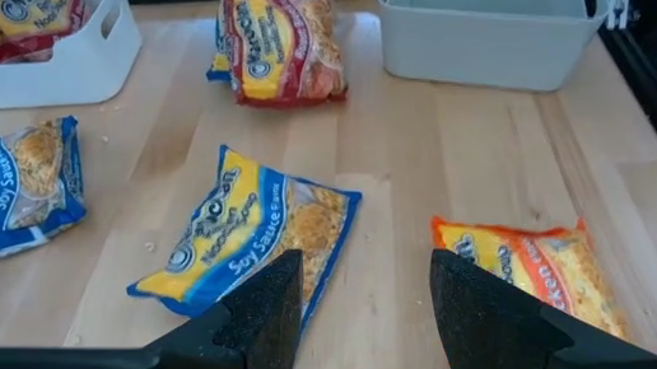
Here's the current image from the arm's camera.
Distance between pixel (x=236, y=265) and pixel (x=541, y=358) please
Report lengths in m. approximately 0.235 metres
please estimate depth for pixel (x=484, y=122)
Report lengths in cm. approximately 38.7 centimetres
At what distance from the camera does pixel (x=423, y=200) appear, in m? approximately 0.338 metres
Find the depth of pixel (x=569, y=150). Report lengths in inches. approximately 14.1 inches
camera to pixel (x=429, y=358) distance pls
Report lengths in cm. approximately 26.2 centimetres
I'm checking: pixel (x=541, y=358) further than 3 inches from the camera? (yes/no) no
